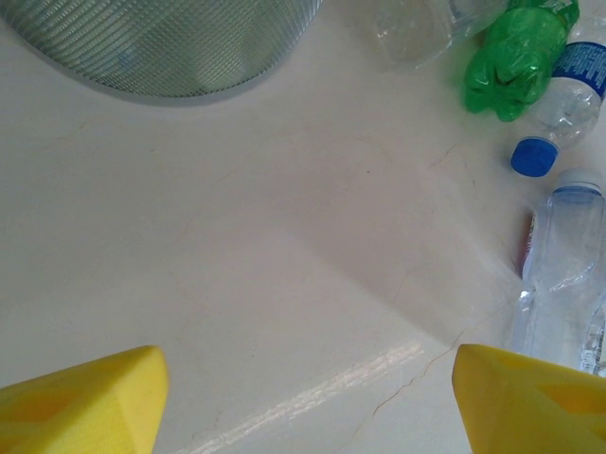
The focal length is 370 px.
- If this photo were flipped horizontally, which side would the blue-capped bottle seen at x=562, y=118 be on, right or left?
(a) left (b) right
- a
- If the blue-capped bottle seen at x=562, y=118 were nudged away from the picture's centre line, which way would it travel, left or right?
(a) right (b) left
- a
